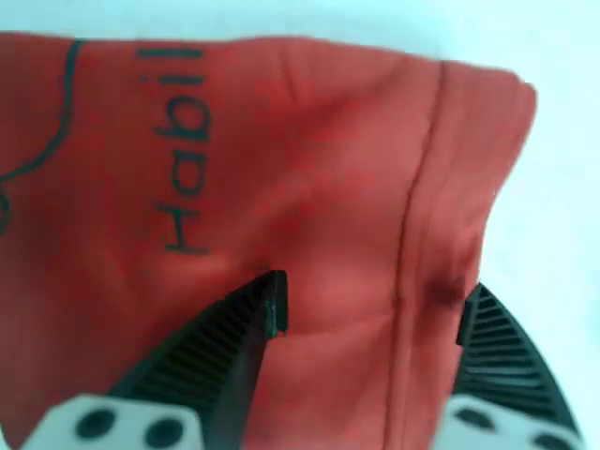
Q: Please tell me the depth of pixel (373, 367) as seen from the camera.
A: 14 cm.
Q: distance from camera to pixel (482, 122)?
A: 12 cm.
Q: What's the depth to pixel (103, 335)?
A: 14 cm.
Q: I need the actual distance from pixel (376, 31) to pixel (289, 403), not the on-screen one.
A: 12 cm.
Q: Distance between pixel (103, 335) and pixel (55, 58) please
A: 8 cm.
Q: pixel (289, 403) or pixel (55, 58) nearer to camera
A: Pixel (55, 58).
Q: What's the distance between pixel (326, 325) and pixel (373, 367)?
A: 2 cm.
